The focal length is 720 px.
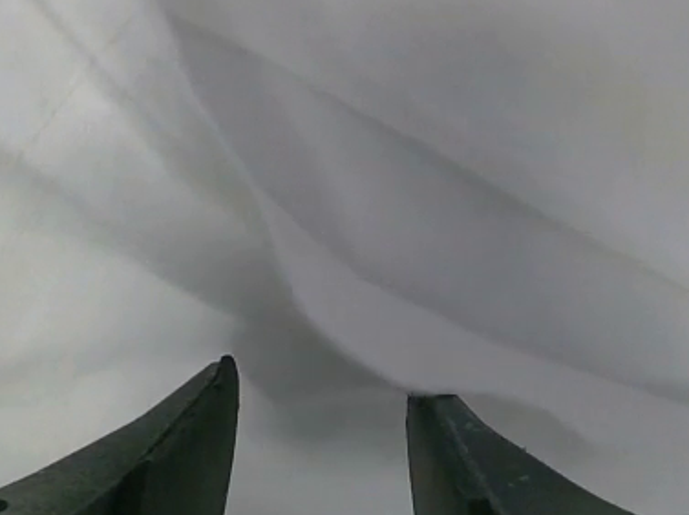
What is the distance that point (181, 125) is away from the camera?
0.451 feet

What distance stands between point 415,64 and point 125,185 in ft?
0.200

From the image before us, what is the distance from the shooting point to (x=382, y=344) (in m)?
0.161

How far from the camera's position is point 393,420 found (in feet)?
0.561

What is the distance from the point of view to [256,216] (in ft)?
0.478

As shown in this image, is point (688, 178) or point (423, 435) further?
point (688, 178)

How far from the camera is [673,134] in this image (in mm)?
140

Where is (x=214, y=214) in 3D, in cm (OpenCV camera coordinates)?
(-2.6, -0.8, 14.5)

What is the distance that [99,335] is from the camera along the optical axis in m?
0.158

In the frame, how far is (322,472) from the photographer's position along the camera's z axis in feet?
0.585

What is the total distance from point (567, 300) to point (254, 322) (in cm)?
6.9

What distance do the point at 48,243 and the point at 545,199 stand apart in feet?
0.339

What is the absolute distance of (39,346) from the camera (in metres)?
0.158

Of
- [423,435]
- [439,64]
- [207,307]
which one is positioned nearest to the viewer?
[423,435]

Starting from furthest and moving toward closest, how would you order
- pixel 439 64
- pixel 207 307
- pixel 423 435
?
pixel 207 307 → pixel 439 64 → pixel 423 435

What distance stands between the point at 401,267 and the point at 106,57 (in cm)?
7.1

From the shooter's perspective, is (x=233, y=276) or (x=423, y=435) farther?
(x=233, y=276)

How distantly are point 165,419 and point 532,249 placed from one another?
0.084 m

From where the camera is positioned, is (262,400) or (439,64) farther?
(262,400)

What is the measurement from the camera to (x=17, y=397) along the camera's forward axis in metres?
0.165

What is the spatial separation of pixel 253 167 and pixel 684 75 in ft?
0.275

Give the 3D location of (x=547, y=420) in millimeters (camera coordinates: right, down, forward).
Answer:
(49, 39, 169)

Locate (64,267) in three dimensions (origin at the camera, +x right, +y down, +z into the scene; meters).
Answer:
(-0.059, 0.002, 0.152)
